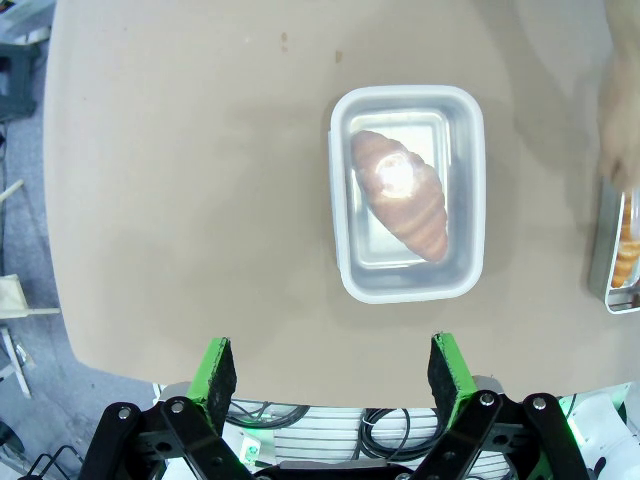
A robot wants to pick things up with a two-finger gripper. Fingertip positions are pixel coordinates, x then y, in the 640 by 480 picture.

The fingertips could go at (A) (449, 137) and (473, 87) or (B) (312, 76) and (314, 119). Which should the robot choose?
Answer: A

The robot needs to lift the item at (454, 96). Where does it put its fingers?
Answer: [[403, 304], [405, 263]]

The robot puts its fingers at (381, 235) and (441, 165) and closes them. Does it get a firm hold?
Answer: Yes

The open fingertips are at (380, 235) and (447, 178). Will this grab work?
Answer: Yes

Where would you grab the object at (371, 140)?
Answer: [[371, 226], [436, 160]]

